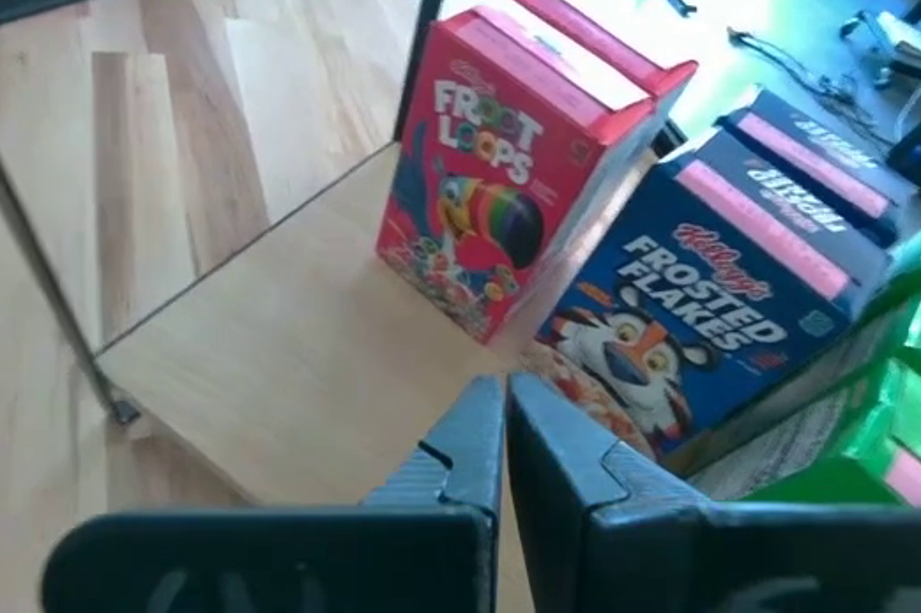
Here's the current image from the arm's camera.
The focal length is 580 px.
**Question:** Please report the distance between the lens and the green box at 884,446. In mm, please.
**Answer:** 138 millimeters

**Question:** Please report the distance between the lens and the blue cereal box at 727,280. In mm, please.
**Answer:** 183 millimeters

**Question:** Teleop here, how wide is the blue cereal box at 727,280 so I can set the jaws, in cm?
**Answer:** 7.4 centimeters

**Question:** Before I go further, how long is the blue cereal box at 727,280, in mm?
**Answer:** 108 millimeters

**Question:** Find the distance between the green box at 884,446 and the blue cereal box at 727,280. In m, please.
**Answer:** 0.064 meters

